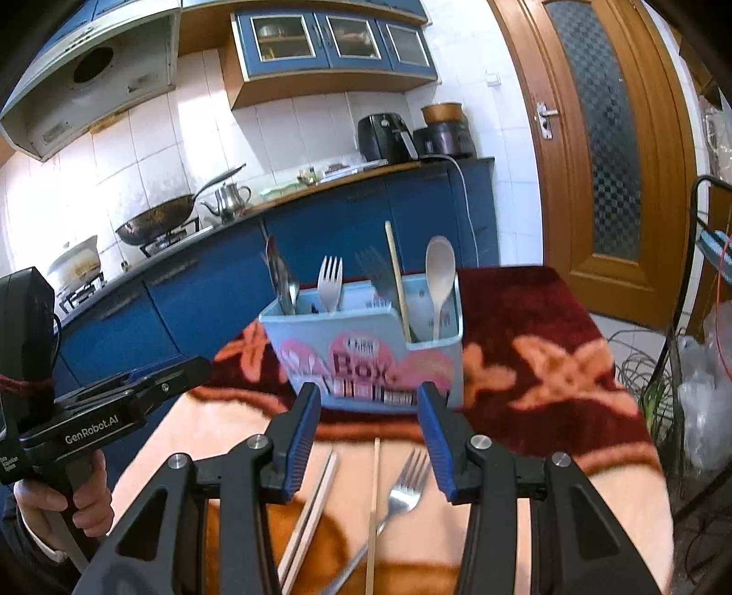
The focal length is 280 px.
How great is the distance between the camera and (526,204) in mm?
1227

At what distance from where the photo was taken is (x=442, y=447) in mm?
79

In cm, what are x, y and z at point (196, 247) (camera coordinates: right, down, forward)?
(-45.6, -18.9, 63.8)

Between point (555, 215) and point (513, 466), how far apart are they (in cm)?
141.0

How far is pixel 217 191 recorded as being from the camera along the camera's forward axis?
96.5 centimetres

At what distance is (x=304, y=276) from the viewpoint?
2.820ft

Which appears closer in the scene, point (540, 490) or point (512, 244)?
point (540, 490)

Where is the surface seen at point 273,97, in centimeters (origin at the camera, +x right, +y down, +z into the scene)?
(-43.5, -102.4, 95.2)

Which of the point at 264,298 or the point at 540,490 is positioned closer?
the point at 540,490

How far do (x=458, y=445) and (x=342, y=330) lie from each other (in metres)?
0.165

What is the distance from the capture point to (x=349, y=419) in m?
0.267

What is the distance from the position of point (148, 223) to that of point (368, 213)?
0.739 m

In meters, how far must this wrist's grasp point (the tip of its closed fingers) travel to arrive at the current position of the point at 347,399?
0.154

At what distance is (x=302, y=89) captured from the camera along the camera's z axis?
0.969 m

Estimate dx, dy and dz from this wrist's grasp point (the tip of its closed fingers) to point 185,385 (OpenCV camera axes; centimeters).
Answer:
(-11.4, 0.6, 1.5)

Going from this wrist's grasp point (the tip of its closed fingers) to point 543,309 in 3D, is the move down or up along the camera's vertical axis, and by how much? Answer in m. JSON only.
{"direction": "up", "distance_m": 0.048}

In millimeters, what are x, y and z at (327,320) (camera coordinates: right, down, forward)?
(-33, 2, 232)

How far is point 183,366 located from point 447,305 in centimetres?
22.4

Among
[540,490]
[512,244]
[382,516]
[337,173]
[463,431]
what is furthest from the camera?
[512,244]

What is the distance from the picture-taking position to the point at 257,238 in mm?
736

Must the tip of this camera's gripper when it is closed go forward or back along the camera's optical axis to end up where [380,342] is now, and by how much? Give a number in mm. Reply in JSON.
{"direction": "forward", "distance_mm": 99}

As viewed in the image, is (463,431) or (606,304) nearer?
(463,431)

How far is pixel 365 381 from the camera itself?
0.837 feet

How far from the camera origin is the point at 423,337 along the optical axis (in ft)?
0.911

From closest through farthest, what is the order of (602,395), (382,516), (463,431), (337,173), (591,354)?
(463,431)
(382,516)
(602,395)
(591,354)
(337,173)

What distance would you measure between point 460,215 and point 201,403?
4.155ft

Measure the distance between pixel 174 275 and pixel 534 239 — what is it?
5.290 ft
